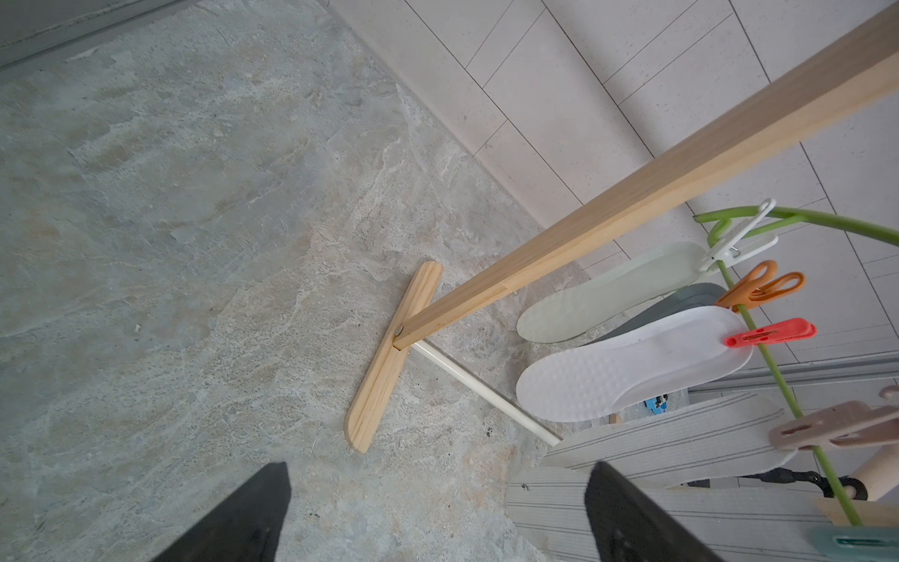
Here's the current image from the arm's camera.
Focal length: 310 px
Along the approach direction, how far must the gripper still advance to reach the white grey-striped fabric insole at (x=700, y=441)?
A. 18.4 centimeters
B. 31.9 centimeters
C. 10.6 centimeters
C
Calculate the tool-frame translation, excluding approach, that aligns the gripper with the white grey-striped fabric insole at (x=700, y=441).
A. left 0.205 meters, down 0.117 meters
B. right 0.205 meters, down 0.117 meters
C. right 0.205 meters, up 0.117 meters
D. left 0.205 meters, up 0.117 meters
B
